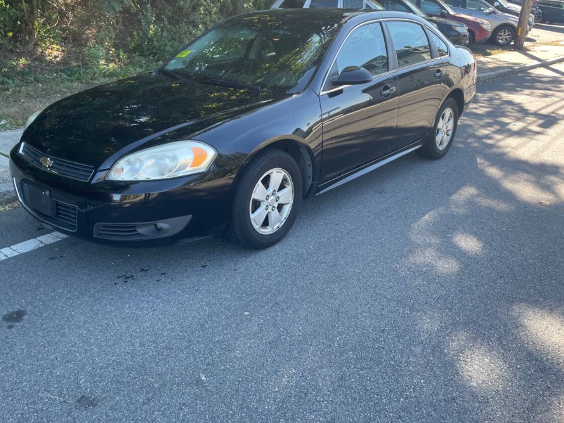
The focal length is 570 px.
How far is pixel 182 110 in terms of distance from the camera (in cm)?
389

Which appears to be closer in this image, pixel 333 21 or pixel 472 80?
pixel 333 21

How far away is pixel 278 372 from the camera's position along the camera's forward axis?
9.36 feet

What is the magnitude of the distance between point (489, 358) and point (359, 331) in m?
0.70

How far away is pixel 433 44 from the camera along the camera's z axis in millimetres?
5779

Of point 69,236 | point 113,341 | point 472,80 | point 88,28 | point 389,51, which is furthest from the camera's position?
point 88,28

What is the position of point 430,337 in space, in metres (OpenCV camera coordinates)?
(0.83, 0.70, 3.20)

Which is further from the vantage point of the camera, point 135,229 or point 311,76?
point 311,76

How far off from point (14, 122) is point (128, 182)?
4.00 metres

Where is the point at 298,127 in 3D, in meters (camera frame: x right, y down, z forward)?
(0.12, -0.60, 4.04)

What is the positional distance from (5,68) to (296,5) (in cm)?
640

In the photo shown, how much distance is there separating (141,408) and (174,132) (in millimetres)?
1714

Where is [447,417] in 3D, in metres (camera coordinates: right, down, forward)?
(0.76, 0.94, 2.62)

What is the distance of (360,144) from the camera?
4.73 metres

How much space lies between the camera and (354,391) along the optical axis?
274 centimetres

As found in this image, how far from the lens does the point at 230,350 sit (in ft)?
9.82

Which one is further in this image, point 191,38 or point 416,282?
point 191,38

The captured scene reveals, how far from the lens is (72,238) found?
4.08 metres

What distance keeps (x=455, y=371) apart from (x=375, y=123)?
2.47 m

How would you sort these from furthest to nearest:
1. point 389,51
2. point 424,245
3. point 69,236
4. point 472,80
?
1. point 472,80
2. point 389,51
3. point 424,245
4. point 69,236

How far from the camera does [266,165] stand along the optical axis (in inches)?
151

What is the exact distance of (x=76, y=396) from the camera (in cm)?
261

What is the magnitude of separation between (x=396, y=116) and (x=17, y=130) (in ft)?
13.7
